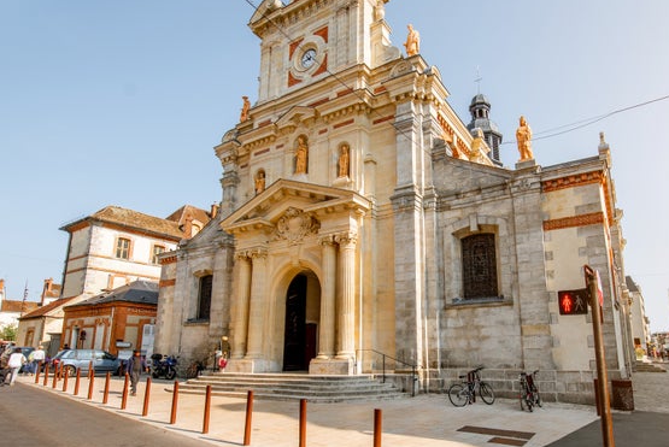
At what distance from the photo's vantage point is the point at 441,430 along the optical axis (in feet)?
29.2

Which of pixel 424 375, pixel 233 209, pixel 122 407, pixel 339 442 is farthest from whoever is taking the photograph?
pixel 233 209

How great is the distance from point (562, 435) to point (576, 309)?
478cm

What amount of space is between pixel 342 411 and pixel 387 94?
12.6 meters

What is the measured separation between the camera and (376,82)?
64.0 ft

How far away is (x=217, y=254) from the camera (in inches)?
887

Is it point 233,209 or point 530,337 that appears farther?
point 233,209

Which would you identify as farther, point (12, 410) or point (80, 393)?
point (80, 393)

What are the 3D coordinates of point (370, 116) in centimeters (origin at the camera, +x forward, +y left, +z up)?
(1931, -163, 467)

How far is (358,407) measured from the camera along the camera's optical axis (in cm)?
1217

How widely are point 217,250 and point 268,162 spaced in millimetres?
5053

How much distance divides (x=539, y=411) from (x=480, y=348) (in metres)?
3.29

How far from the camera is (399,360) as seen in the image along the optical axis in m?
15.5

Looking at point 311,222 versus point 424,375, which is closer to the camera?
point 424,375

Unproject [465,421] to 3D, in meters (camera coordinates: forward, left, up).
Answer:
(10.01, -3.07, -4.60)

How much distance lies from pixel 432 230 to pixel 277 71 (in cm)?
1257

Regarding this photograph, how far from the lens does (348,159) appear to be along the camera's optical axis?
1899 centimetres

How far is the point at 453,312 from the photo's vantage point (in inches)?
609

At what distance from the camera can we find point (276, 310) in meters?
19.0

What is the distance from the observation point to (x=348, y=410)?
11.8 meters

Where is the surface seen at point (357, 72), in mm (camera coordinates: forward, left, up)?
(19260, -1045, 6506)

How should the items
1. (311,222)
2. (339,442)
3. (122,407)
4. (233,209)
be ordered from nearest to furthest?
1. (339,442)
2. (122,407)
3. (311,222)
4. (233,209)

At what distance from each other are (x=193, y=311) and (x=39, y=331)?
2216cm
